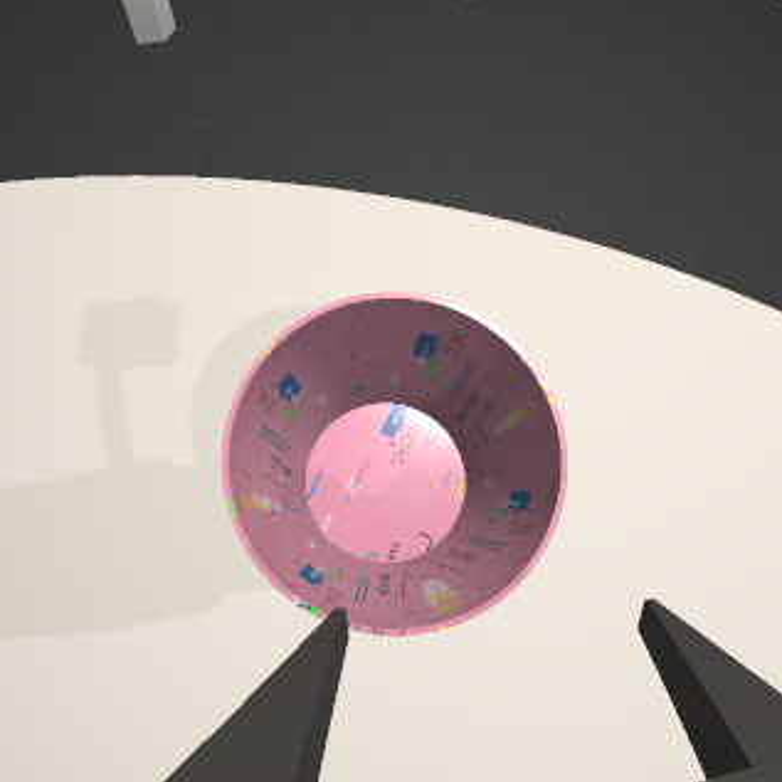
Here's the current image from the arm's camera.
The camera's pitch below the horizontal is 74 degrees.
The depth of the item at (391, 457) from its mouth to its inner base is 85 mm.
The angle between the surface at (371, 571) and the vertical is 13 degrees.
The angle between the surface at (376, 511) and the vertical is 90 degrees.
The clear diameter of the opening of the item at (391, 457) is 105 mm.
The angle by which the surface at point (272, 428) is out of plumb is 9 degrees.
